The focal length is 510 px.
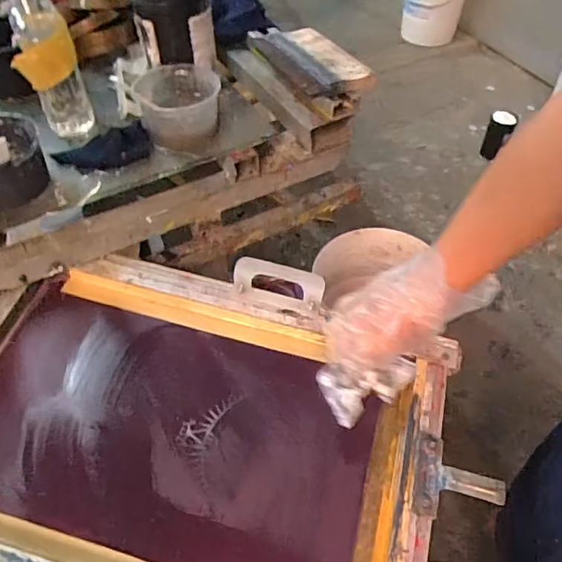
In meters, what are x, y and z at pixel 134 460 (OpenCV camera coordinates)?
(-0.164, 0.201, 0.575)

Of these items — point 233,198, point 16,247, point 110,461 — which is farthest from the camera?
point 233,198

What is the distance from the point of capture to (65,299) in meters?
0.680

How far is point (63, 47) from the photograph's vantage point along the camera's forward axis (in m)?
0.644

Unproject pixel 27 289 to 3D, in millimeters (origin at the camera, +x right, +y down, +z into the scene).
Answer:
(-328, 11, 665)

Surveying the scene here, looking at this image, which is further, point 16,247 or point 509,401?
point 509,401

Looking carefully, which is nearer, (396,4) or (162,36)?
(162,36)

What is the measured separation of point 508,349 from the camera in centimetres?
138.8

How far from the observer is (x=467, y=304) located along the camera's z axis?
0.530 metres

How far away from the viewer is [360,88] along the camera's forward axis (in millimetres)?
731

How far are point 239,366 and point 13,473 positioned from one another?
28.1cm

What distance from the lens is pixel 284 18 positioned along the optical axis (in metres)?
2.515

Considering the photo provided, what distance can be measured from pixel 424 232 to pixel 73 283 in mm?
1320

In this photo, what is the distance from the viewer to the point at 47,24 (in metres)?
0.653

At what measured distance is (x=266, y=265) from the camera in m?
0.659

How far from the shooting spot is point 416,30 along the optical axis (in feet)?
7.553

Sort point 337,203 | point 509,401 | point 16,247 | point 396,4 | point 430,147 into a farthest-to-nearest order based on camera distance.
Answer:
1. point 396,4
2. point 430,147
3. point 509,401
4. point 337,203
5. point 16,247

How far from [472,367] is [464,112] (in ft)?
4.027

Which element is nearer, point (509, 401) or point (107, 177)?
point (107, 177)

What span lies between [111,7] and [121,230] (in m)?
0.386

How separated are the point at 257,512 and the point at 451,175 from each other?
5.376ft

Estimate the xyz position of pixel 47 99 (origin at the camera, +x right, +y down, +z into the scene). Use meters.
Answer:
(-0.313, -0.244, 0.689)

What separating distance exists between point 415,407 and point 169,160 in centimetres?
44.0
